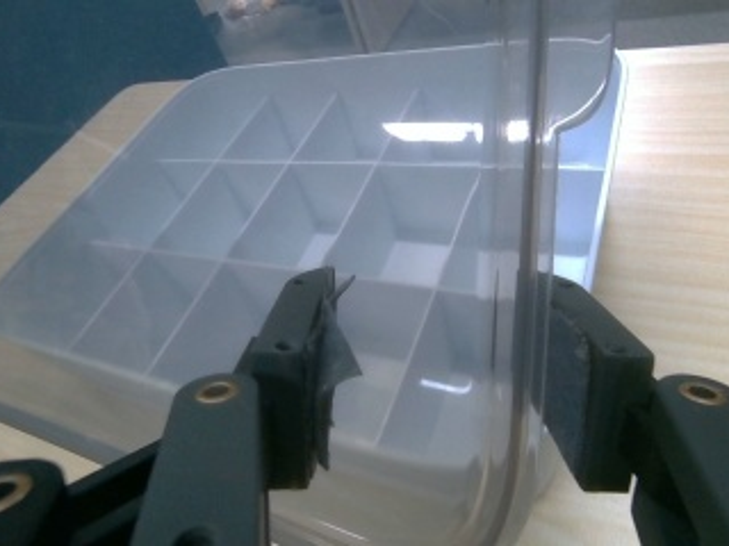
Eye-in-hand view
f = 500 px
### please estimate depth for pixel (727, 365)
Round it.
21cm

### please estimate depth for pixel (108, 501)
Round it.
6cm

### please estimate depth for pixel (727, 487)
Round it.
5cm

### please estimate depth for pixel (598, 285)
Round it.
26cm

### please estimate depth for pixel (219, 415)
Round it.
6cm

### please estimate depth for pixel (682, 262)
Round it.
25cm

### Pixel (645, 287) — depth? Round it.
25cm

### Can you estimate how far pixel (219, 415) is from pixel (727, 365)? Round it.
23cm

